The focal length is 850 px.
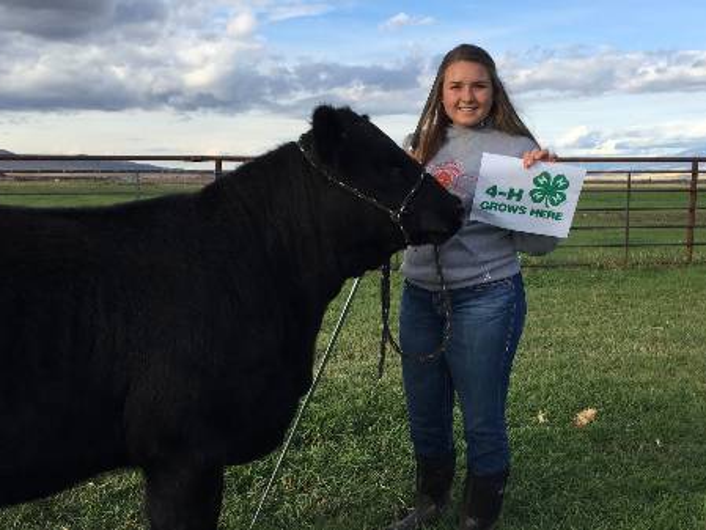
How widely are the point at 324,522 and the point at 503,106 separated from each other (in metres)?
2.34

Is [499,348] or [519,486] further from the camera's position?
[519,486]

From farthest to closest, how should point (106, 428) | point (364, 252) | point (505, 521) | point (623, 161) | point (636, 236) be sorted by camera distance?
point (636, 236) → point (623, 161) → point (505, 521) → point (364, 252) → point (106, 428)

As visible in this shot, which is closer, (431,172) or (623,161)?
(431,172)

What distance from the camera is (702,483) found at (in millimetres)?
4919

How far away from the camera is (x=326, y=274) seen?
362 centimetres

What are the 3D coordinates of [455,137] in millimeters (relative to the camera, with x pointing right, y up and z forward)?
(499, 622, 4150)

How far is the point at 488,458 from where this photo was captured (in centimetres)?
424

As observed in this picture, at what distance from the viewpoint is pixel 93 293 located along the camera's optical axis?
3075 millimetres

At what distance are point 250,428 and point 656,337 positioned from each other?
642 centimetres

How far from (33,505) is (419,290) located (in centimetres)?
243

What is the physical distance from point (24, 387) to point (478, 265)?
2082mm

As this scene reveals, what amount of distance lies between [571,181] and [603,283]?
836cm

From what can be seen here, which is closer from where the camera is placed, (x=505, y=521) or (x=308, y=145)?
(x=308, y=145)

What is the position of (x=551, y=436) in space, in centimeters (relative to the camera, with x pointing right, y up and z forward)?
(131, -114, 562)

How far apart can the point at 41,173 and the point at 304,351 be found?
33.4 feet

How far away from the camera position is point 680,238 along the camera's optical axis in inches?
831

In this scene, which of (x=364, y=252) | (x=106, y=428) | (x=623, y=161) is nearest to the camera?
(x=106, y=428)

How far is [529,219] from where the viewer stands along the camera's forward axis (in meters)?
4.01

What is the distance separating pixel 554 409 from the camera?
609 cm

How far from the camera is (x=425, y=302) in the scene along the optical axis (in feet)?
14.0

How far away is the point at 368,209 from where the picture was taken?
358 centimetres

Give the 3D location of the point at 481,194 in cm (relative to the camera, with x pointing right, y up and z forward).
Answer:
(60, 33, 395)
